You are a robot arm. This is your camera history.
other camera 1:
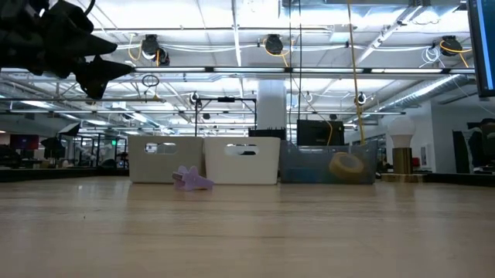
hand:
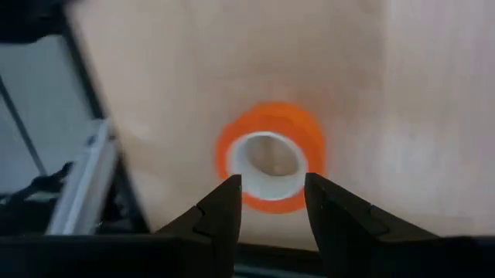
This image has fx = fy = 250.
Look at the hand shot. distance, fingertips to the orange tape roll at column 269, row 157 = 0.06 m.
